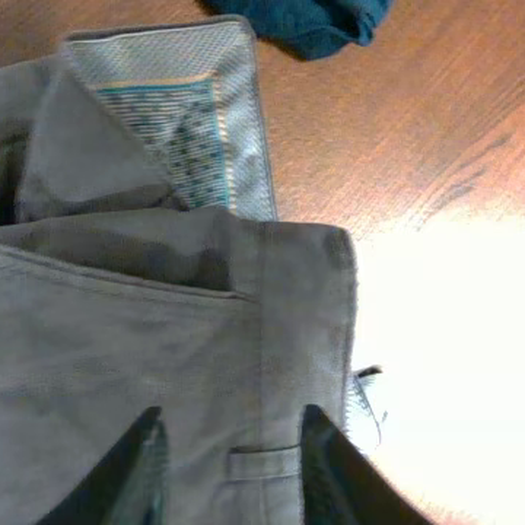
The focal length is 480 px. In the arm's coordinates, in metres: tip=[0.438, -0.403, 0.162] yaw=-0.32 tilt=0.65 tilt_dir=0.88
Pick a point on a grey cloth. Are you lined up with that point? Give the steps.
Grey cloth: at (13, 301)
Spot straight below the gripper: (179, 388)
Gap right in the picture: about -0.054 m
Gap up in the picture: about 0.029 m
Picture right, in the arm's axes = (cos(yaw), sin(yaw)) = (cos(-0.32), sin(-0.32)) = (0.949, -0.315)
Picture up, in the arm's axes = (-sin(yaw), cos(yaw)) = (0.315, 0.949)
Move = gap right * picture right + gap up * picture up = -0.054 * (0.949, -0.315) + 0.029 * (0.315, 0.949) = (-0.042, 0.045) m
New position = tip + move = (0.438, -0.403) + (-0.042, 0.045) = (0.396, -0.358) m
Length of the move = sqrt((-0.042)^2 + 0.045^2) = 0.062 m
Lined up (within 0.02 m)? 0.062 >= 0.02, so no
